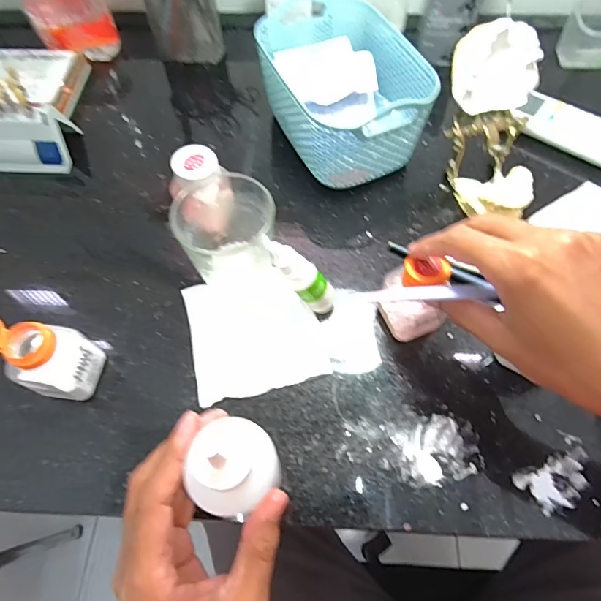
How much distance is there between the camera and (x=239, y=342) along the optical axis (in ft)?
1.141

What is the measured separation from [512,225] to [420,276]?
0.217 ft

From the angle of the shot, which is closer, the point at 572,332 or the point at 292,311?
the point at 572,332

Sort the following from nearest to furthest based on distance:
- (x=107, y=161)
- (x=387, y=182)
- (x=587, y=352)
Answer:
1. (x=587, y=352)
2. (x=387, y=182)
3. (x=107, y=161)

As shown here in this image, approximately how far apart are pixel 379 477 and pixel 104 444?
0.199 metres

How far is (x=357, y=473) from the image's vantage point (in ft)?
0.984

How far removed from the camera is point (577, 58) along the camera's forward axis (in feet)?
1.696

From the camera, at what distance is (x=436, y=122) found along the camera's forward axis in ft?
1.483

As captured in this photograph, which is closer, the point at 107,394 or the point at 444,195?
the point at 107,394

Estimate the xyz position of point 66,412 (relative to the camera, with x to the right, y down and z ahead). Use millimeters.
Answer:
(-176, 84, 321)

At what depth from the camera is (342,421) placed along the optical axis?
31.5 centimetres

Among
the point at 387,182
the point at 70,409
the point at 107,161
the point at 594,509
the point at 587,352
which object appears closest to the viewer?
the point at 587,352

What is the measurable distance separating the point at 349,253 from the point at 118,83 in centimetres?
42.6

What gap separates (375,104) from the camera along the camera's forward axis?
1.393 ft

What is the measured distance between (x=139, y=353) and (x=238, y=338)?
8.0 cm

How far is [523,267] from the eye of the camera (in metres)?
0.209

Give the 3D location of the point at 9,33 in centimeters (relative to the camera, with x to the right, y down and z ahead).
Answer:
(-42.3, -38.7, 62.3)

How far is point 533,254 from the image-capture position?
20.9 cm

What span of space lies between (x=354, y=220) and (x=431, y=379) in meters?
0.160

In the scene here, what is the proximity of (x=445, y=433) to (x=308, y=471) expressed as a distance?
10.3 cm

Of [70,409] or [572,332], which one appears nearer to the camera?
[572,332]

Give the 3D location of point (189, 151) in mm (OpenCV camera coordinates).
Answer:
(-89, -120, 345)

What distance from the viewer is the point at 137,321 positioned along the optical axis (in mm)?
357
